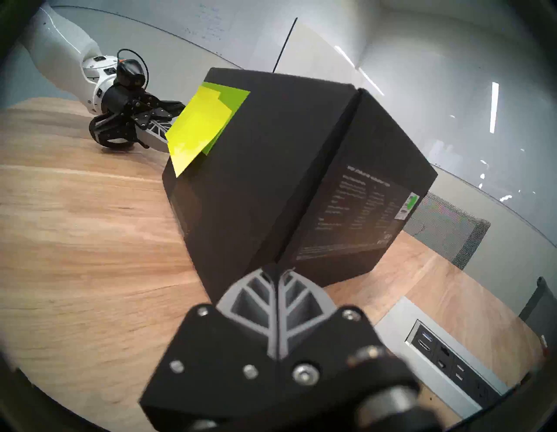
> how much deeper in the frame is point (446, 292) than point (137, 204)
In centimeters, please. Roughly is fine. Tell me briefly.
14 centimeters, approximately.
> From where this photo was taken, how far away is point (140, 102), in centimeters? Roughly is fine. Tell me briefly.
Maybe 27 centimeters.
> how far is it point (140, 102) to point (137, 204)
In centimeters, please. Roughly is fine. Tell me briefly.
~17 centimeters
